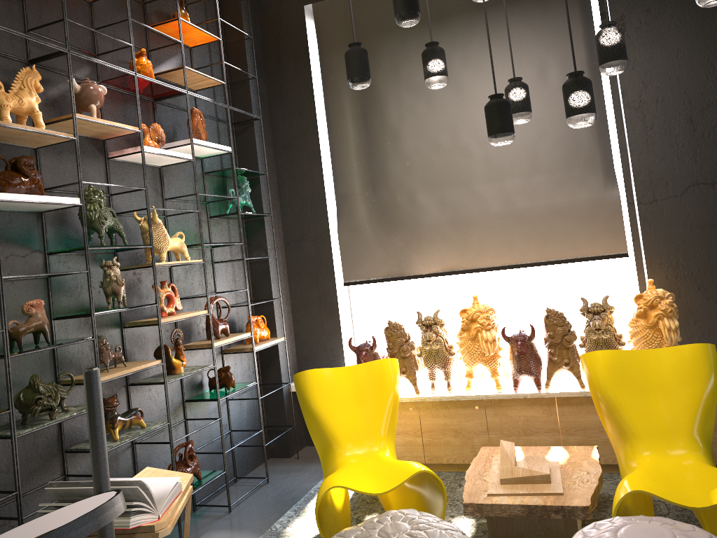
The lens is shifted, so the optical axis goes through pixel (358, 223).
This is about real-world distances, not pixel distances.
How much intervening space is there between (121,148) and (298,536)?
251cm

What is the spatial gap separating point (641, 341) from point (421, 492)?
5.24 ft

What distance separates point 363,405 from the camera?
3682mm

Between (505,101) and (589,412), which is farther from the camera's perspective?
(589,412)

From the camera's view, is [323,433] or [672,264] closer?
[323,433]

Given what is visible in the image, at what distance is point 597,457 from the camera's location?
3.32 m

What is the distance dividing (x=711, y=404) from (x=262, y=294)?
127 inches

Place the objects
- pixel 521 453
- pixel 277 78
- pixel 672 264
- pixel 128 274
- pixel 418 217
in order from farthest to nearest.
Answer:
pixel 277 78 > pixel 418 217 > pixel 672 264 > pixel 128 274 > pixel 521 453

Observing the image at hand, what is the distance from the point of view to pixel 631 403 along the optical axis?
312 cm

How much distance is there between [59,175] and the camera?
335 cm

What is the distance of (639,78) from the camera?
4.16m

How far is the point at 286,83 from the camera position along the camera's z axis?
5.31m

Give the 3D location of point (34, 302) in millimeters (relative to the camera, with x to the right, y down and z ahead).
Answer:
(-1527, 368, 2920)

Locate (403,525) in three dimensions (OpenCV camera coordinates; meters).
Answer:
(0.19, 1.26, 2.59)

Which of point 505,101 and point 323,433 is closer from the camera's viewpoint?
point 505,101

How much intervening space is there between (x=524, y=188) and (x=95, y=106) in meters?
2.97

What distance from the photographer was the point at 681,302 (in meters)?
4.05

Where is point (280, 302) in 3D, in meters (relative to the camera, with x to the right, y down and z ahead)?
(-0.64, 0.65, 5.11)

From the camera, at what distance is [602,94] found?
447 centimetres

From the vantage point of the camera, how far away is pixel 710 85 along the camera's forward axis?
4011 millimetres

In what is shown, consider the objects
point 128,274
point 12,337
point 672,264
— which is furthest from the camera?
point 672,264

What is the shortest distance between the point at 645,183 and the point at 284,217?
2816 millimetres

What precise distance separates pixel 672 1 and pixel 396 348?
2947 millimetres
